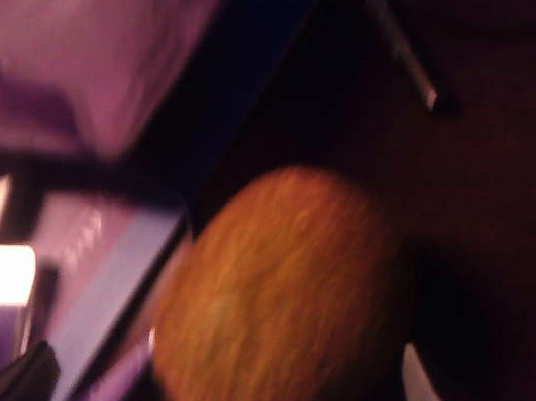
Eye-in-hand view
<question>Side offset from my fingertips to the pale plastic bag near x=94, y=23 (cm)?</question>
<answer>3.5 cm to the left.</answer>
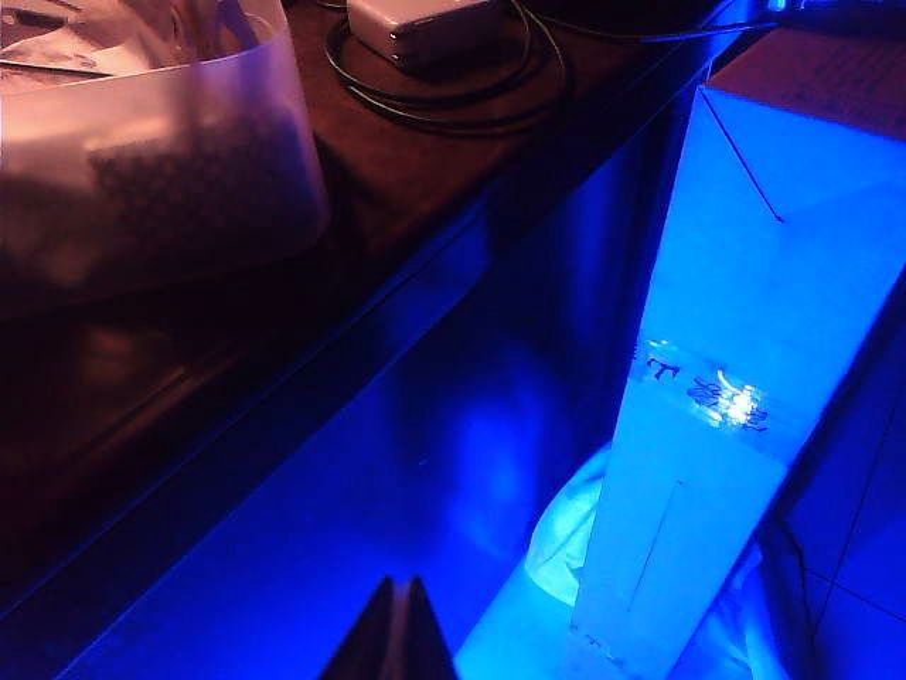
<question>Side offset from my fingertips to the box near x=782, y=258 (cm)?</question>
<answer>16.9 cm to the right.</answer>
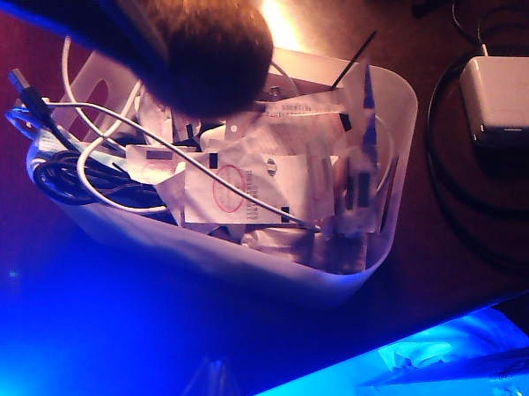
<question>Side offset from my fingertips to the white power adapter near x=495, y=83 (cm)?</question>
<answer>20.5 cm to the right.</answer>
